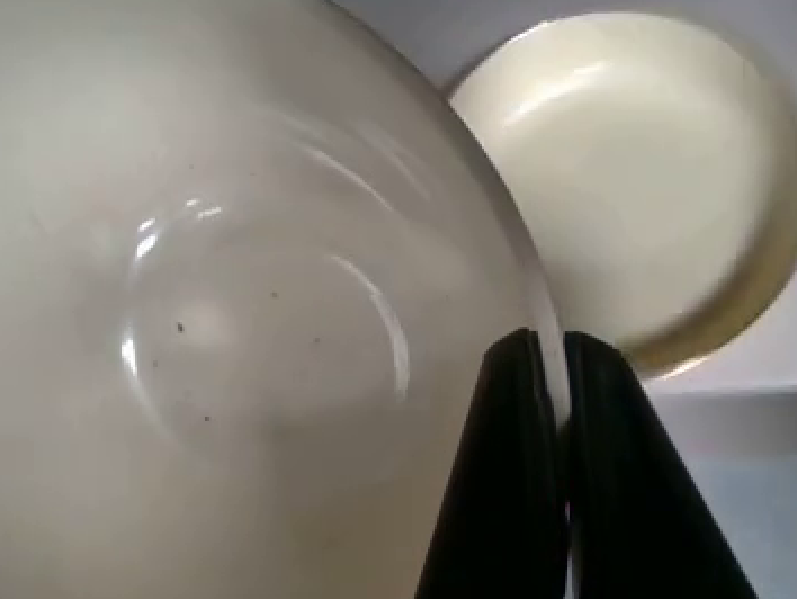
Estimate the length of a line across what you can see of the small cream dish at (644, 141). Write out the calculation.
True span ≈ 13.0 cm
Opposite edges: (581, 17), (741, 332)
Span in pixels = sqrt((741 - 581)^2 + (332 - 17)^2) = 353 px
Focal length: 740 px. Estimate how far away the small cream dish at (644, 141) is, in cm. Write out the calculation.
Depth = focal length * true span / span in pixels = 740 * 13.0 / 353 = 27.3 cm
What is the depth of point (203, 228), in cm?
17.0
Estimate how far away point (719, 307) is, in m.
0.26
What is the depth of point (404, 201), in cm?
14.5
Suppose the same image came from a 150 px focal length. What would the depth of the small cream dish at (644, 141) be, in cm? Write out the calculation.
Depth = focal length * true span / span in pixels = 150 * 13.0 / 353 = 5.5 cm
